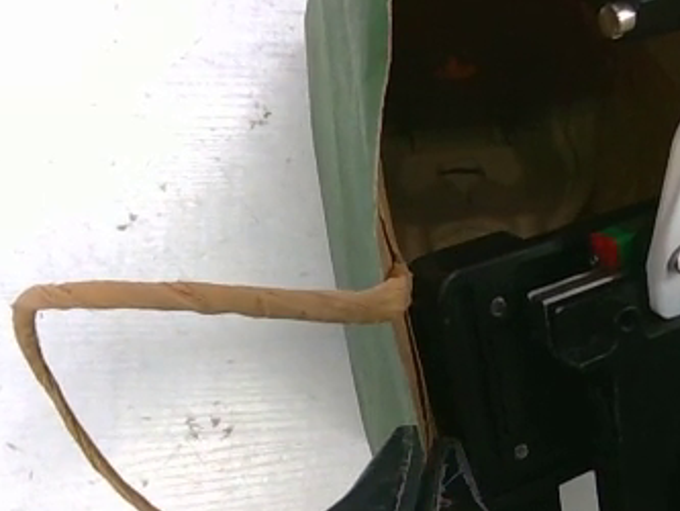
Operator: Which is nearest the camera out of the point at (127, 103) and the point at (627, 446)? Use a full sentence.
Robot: Between the point at (127, 103) and the point at (627, 446), the lens is nearest to the point at (627, 446).
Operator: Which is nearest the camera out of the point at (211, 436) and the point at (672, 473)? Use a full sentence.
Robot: Between the point at (211, 436) and the point at (672, 473), the lens is nearest to the point at (672, 473).
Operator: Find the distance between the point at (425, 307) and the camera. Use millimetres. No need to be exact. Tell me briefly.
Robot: The depth of the point at (425, 307) is 144 mm.
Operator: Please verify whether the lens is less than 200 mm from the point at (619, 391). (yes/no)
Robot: yes
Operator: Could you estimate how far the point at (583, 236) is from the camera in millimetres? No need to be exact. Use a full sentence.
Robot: The point at (583, 236) has a depth from the camera of 140 mm.
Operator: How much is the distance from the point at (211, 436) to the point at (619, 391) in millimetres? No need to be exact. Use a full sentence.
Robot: The real-world distance between the point at (211, 436) and the point at (619, 391) is approximately 300 mm.
